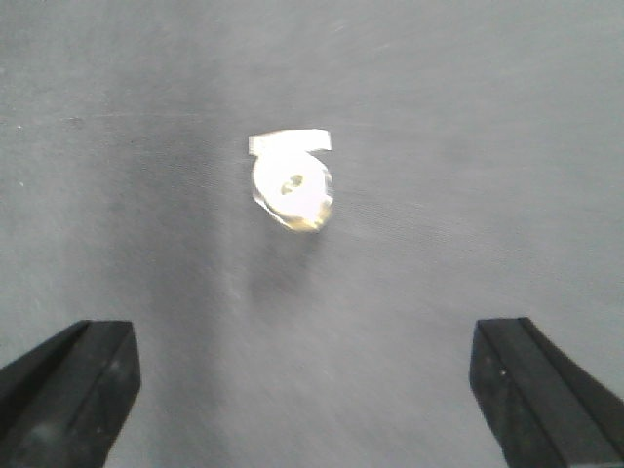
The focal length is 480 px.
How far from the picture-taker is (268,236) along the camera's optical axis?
0.339 metres

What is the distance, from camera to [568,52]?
1.134 ft

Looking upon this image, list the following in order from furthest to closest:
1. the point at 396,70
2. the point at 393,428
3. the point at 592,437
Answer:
the point at 396,70, the point at 393,428, the point at 592,437

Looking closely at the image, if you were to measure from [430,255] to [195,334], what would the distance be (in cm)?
16.9

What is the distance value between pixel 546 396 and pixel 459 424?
0.255 m

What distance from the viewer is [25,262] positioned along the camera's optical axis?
0.347m

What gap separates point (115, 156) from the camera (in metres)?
0.354

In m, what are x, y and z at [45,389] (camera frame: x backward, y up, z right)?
(-0.090, -0.033, -0.047)

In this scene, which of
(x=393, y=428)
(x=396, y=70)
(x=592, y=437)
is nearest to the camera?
(x=592, y=437)

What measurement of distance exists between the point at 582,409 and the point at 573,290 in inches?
10.77

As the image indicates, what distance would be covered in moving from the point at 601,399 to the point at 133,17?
38.4cm

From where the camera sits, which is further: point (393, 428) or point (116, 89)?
point (116, 89)

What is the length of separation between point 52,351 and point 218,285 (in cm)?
23.9

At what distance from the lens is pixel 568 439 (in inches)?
3.02

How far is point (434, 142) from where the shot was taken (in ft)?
1.120

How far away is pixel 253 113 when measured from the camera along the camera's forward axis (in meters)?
0.353

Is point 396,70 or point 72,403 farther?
point 396,70

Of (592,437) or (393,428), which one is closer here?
(592,437)

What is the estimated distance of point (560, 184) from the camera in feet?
1.088

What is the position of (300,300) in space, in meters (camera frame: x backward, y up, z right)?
(-0.332, -0.061, 0.001)

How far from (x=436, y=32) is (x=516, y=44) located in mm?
57

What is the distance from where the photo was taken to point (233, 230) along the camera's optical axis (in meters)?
0.341

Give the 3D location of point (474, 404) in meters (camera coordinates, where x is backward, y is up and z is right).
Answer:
(-0.314, -0.123, 0.112)
